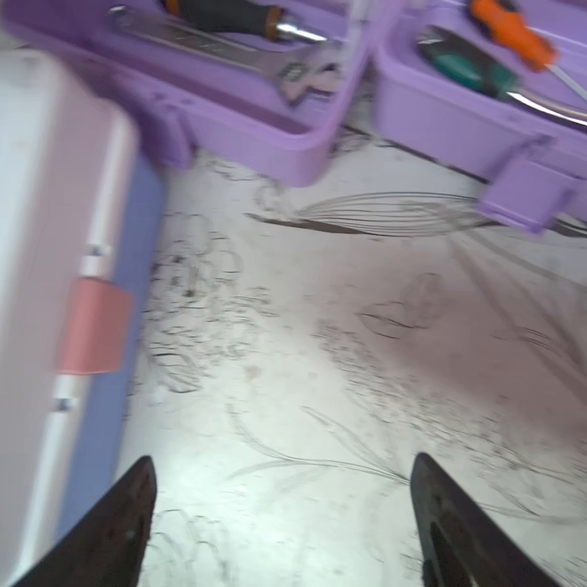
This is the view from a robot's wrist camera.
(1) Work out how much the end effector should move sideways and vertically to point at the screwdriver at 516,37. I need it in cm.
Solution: right: 18.6, up: 13.7
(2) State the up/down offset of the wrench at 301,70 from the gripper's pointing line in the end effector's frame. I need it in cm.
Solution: up: 11.7
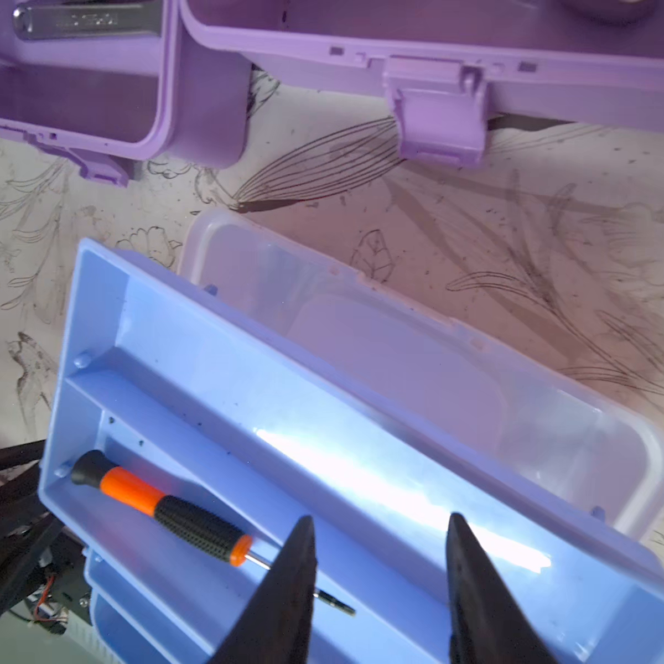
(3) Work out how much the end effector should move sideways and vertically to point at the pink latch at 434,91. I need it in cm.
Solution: right: 2.3, up: 10.1
